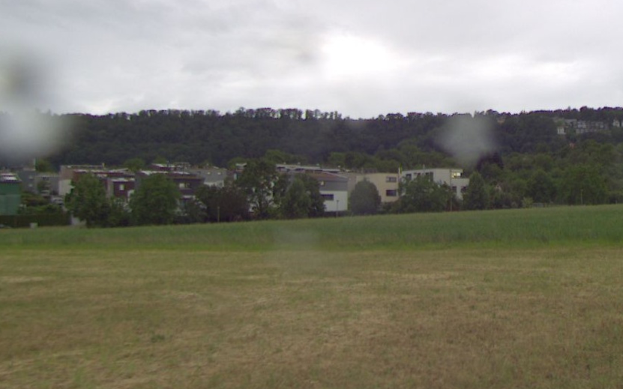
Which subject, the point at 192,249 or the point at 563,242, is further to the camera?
the point at 192,249

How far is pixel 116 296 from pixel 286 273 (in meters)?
3.73

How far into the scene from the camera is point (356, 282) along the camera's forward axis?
12.4 meters

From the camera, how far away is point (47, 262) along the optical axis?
65.9 feet

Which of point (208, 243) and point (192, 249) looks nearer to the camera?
point (192, 249)

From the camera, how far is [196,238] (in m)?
26.6

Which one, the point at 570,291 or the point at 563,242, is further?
the point at 563,242

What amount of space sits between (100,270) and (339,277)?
6.14 meters

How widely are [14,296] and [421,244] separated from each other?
11.7 meters

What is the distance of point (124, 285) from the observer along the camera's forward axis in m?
13.4

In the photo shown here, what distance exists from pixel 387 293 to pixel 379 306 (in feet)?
4.35

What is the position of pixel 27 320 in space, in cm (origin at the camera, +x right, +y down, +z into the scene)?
(-343, 148, 952)

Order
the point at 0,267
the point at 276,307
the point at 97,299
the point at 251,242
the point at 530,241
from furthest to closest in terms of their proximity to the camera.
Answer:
the point at 251,242
the point at 530,241
the point at 0,267
the point at 97,299
the point at 276,307

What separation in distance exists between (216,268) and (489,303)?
8091 mm

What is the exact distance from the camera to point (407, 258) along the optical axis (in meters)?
17.0

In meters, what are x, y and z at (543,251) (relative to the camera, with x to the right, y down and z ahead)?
(5.61, 1.34, 17.50)

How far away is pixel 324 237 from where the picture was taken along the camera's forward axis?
80.7 ft

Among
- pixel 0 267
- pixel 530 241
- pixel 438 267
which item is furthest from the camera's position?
pixel 530 241

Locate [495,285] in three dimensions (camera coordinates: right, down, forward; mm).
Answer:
(2821, 1328, 11124)

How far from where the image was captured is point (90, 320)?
942 cm

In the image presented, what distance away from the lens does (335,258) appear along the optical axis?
57.5ft

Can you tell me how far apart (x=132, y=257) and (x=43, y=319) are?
1098cm

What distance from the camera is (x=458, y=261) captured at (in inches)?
620
